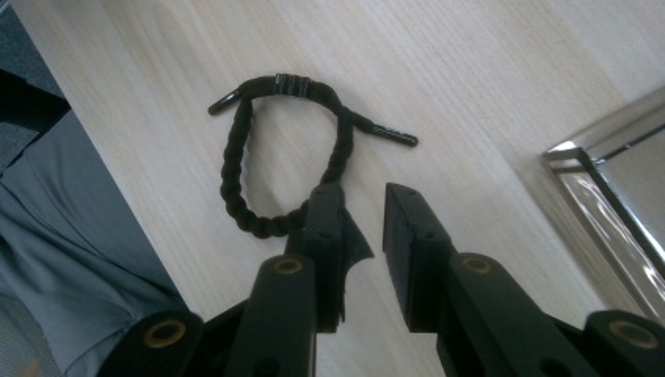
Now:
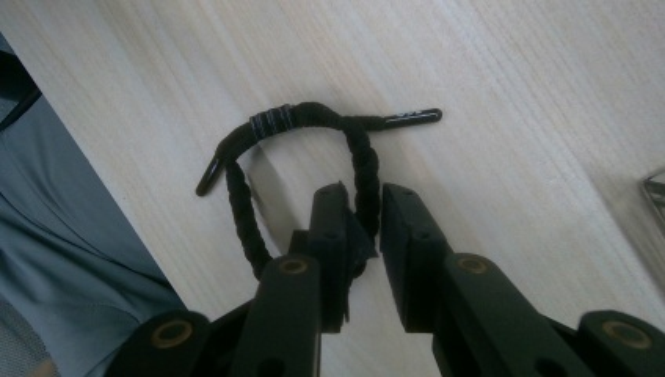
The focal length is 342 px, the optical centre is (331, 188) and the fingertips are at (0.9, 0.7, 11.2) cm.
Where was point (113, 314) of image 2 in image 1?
[108, 307]
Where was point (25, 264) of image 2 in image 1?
[33, 260]
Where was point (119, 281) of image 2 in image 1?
[117, 280]
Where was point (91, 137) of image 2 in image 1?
[104, 135]
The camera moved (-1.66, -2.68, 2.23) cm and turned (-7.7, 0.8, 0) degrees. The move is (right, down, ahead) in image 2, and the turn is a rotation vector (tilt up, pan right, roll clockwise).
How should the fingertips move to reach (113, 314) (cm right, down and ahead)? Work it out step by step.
In image 1: (108, 307)
Lens distortion: small
Without the rotation = (108, 307) rotated by (7.7, -0.8, 0) degrees = (109, 258)
Parallax in y = 258 - 314 = -56 px
Pixels from centre = 258 - 188 = 70 px
Depth = (focal length · move down - pixels from centre · move ahead) / parallax = (342 · (-2.68) - 70 · 2.23) / (-56) = (-916.56 - 156.1) / (-56) = -1072.66 / (-56) = 19.2 cm
Right of the camera = (x - centre x) · depth / focal length = (113 - 331) · 19.2 / 342 = -12.2 cm
Down from the camera = (y - centre y) · depth / focal length = (314 - 188) · 19.2 / 342 = 7.1 cm
From the fingertips = (right, down, depth) - fingertips = (-12.2, 7.1, 19.2) - (0.9, 0.7, 11.2) = (-13.1, 6.4, 8.0) cm
Is that point where the fingertips would close? no
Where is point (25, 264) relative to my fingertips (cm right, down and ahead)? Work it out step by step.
In image 1: (33, 260)
Lens distortion: small
Without the rotation = (33, 260) rotated by (7.7, -0.8, 0) degrees = (30, 214)
Parallax in y = 214 - 264 = -50 px
Pixels from centre = 214 - 188 = 26 px
Depth = (focal length · move down - pixels from centre · move ahead) / parallax = (342 · (-2.68) - 26 · 2.23) / (-50) = (-916.56 - 57.98) / (-50) = -974.54 / (-50) = 19.5 cm
Right of the camera ≈ -17.6 cm
Down from the camera ≈ 4.4 cm
From the fingertips = (right, down, depth) - fingertips = (-17.6, 4.4, 19.5) - (0.9, 0.7, 11.2) = (-18.5, 3.7, 8.3) cm
Is that point where the fingertips would close? no
